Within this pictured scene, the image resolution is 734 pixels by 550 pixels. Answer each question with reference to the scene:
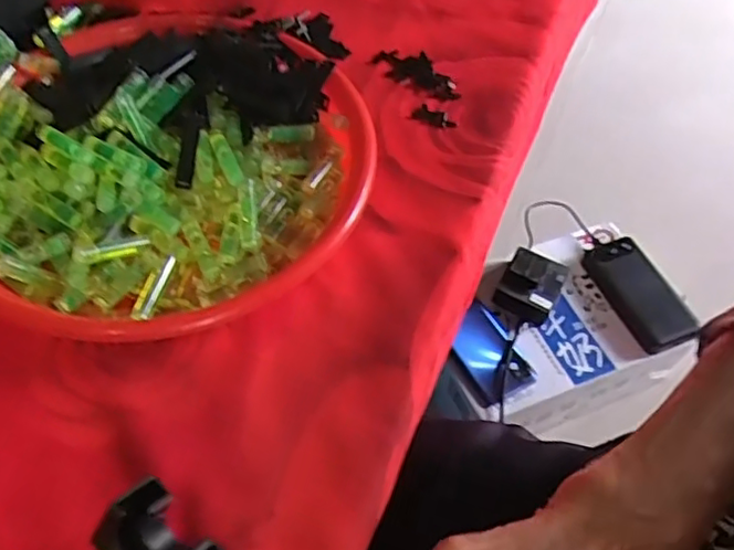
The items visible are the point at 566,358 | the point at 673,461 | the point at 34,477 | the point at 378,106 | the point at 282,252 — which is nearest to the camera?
the point at 673,461

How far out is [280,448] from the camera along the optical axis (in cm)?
33.1

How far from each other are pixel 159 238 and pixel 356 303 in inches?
4.55

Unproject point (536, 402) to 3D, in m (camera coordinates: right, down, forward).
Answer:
(0.196, 0.147, 0.796)

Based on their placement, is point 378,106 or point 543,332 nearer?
point 378,106

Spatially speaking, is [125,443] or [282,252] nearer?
[125,443]

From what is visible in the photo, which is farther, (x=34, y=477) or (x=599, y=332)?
(x=599, y=332)

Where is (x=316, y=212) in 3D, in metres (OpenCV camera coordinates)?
(-0.029, -0.036, 0.400)

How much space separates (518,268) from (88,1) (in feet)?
1.825

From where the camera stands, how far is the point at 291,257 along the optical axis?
15.33 inches

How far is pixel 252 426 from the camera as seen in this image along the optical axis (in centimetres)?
33.6

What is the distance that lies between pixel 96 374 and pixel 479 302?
57.0 cm

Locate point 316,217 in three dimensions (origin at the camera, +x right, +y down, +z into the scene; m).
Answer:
(-0.029, -0.034, 0.399)

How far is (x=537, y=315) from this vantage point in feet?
2.762

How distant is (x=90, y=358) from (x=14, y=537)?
0.292ft

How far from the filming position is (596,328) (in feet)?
2.818

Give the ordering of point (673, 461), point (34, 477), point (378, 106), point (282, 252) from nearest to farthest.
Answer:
point (673, 461)
point (34, 477)
point (282, 252)
point (378, 106)

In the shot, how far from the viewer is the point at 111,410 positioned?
34.3cm

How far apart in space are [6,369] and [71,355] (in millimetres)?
32

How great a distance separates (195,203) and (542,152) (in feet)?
4.298

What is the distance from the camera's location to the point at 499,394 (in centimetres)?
78.0

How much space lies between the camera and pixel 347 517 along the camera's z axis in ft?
1.048

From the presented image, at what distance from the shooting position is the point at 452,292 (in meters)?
0.399
